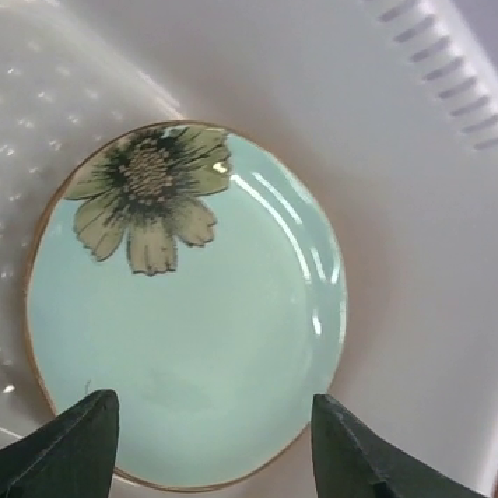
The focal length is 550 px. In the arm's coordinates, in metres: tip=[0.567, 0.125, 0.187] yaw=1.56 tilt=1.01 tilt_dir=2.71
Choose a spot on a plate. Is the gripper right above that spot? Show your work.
Plate: pixel (186, 291)
Going straight down, the gripper lands at: (58, 372)
Offset right in the image ~ 0.070 m
Offset up in the image ~ 0.044 m
Image right, in the arm's axes = (cos(yaw), sin(yaw)) = (cos(1.56), sin(1.56)) = (0.011, 1.000)
Image up, in the arm's axes = (-sin(yaw), cos(yaw)) = (-1.000, 0.011)
Move = offset right * image right + offset up * image up = 0.070 * (0.011, 1.000) + 0.044 * (-1.000, 0.011) = (-0.043, 0.070) m
Target = tip + move = (0.567, 0.125) + (-0.043, 0.070) = (0.524, 0.195) m
Length of the move = sqrt((-0.043)**2 + 0.070**2) = 0.082 m
Lined up (within 0.02 m)? 0.082 >= 0.02, so no
